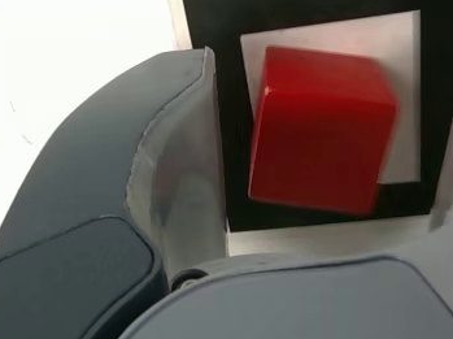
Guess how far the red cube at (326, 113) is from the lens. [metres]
0.153 m
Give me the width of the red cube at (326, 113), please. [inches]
1.6 in
